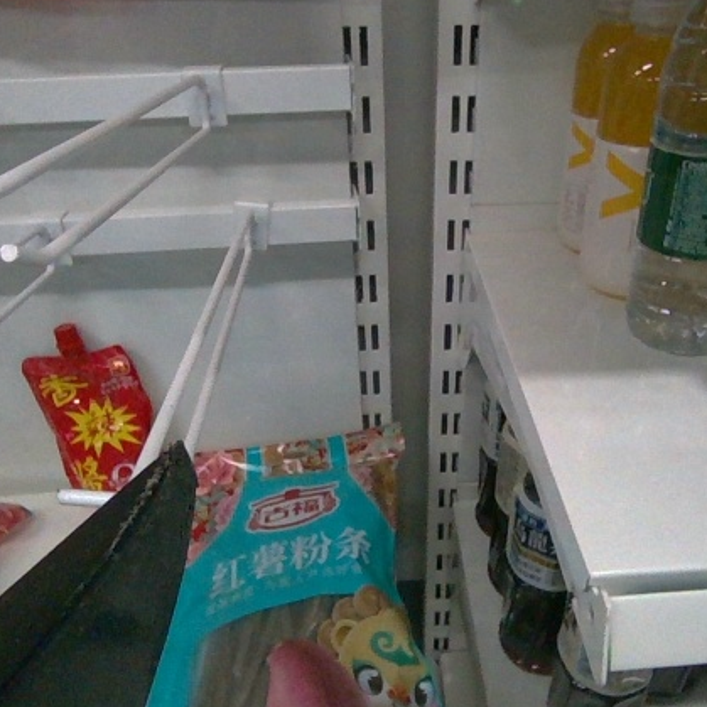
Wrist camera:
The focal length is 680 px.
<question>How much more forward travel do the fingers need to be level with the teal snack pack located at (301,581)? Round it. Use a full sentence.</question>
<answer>The forward offset of the teal snack pack located at (301,581) from the gripper's fingertips along the approach axis is 25 cm.</answer>
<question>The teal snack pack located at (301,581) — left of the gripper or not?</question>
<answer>yes</answer>
